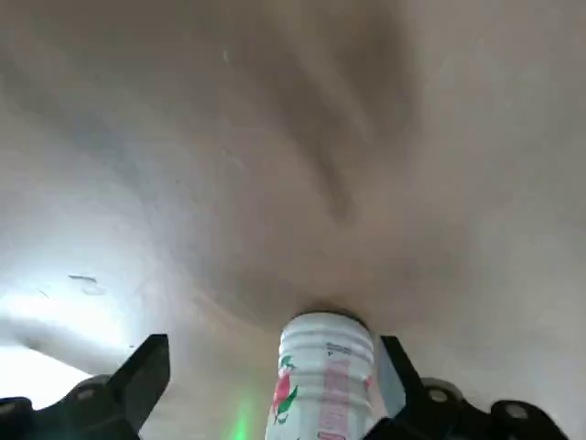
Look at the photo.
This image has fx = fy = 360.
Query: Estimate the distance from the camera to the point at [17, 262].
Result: 24.9 cm
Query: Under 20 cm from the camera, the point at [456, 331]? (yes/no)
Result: no
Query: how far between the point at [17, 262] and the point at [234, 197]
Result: 18.6 cm
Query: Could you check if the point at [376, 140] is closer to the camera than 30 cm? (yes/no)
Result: yes
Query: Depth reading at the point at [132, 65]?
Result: 13.1 cm
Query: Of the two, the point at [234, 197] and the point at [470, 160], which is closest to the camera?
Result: the point at [470, 160]
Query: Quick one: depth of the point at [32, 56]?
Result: 13.3 cm
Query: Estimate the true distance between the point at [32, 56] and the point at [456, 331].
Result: 27.4 cm
